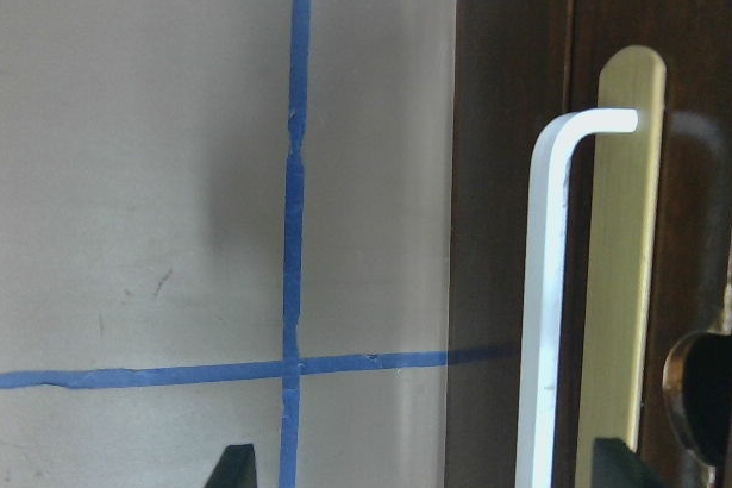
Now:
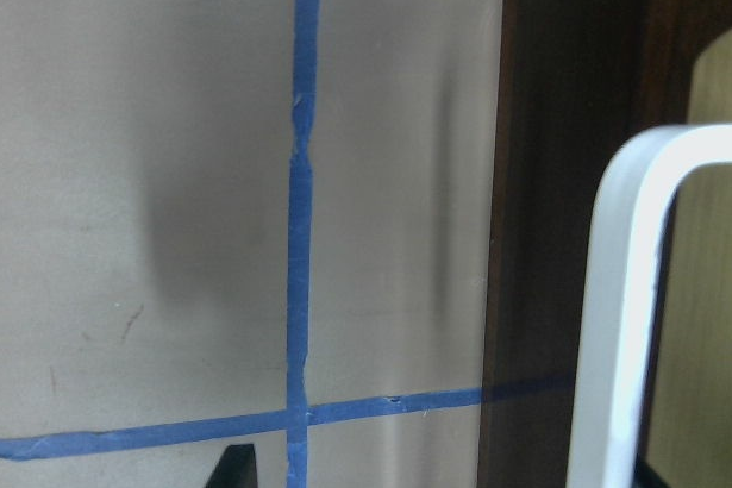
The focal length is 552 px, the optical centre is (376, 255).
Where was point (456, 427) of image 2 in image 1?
[425, 385]
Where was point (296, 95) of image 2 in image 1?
[292, 110]
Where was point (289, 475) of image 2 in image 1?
[284, 416]
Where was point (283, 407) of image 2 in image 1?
[280, 358]
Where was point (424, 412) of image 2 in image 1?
[397, 370]
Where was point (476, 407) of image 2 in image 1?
[442, 368]
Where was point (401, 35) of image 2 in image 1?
[373, 64]
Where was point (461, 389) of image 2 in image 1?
[429, 352]
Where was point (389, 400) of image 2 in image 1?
[368, 357]
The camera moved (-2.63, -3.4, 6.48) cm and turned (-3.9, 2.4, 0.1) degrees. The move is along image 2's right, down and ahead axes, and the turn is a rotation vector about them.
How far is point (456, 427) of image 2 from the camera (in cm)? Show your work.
Match in image 1: (425, 385)
Lens distortion: small
Without the rotation = (425, 385) rotated by (3.9, -2.4, -0.1) degrees = (401, 346)
Disparity in y = 346 - 427 = -81 px
Pixels from centre = 346 - 255 = 91 px
Depth = (focal length · move down - pixels from centre · move ahead) / disparity = (552 · (-3.4) - 91 · 6.48) / (-81) = (-1876.8 - 589.68) / (-81) = -2466.48 / (-81) = 30.5 cm
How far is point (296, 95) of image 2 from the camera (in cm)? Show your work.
Match in image 1: (292, 110)
Lens distortion: small
Without the rotation = (292, 110) rotated by (3.9, -2.4, -0.1) degrees = (266, 68)
Disparity in x = 266 - 296 = -30 px
Pixels from centre = 266 - 376 = -110 px
Depth = (focal length · move right - pixels from centre · move ahead) / disparity = (552 · (-2.63) - (-110) · 6.48) / (-30) = (-1451.76 - (-712.8)) / (-30) = -738.96 / (-30) = 24.6 cm
